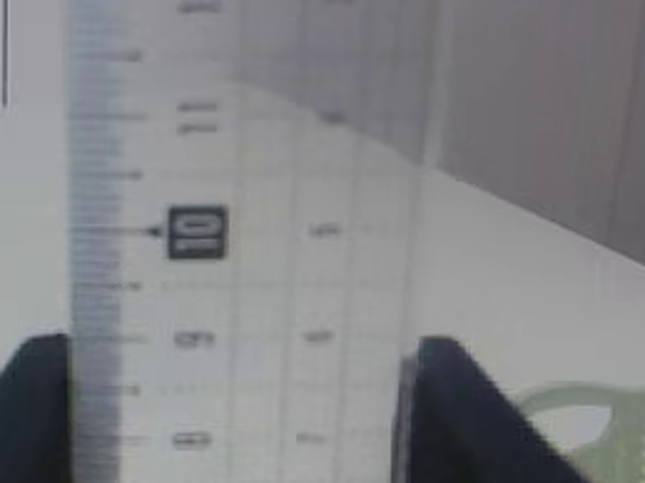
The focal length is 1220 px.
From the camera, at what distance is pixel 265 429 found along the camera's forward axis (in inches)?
4.67

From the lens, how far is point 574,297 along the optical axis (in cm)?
72.2

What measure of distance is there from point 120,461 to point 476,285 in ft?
2.024

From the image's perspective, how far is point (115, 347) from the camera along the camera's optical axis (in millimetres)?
112

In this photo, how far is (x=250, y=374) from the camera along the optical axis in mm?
116

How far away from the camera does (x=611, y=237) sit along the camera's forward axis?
4.694 feet

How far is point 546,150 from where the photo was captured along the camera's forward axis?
51.89 inches

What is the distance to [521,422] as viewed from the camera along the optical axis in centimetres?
10.4

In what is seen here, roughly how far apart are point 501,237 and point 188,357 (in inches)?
27.18

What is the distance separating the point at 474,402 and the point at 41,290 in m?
0.584

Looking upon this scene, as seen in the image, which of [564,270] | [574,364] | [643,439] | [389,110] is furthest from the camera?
[564,270]

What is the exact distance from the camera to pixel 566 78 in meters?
1.294

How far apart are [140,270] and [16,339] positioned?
0.528m

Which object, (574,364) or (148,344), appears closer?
(148,344)

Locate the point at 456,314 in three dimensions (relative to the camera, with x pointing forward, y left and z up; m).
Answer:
(0.688, -0.073, -0.039)

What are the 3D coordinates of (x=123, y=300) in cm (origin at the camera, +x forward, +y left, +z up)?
(11.0, 1.8, -0.5)

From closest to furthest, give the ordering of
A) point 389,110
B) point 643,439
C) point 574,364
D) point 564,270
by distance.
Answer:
point 389,110 < point 643,439 < point 574,364 < point 564,270

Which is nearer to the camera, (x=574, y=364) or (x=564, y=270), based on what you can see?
(x=574, y=364)

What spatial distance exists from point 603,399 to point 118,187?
34.5 cm

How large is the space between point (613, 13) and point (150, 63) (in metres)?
1.262

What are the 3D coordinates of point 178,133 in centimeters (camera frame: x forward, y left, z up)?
(10.4, 1.2, 0.9)

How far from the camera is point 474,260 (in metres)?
0.757

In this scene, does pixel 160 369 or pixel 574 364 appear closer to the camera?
pixel 160 369
